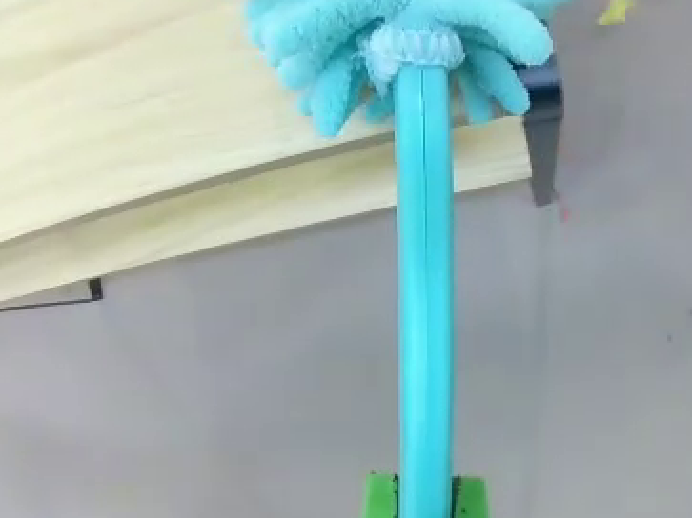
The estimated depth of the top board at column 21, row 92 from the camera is 8.5in.
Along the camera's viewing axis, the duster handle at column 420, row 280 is 5.0in out.
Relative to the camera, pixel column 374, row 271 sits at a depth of 21.0in.
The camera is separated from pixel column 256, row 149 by 7.5in.
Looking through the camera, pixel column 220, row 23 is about 7.7in away.
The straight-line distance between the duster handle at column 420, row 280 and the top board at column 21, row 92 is 6.6in.
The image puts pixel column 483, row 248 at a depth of 20.1in.
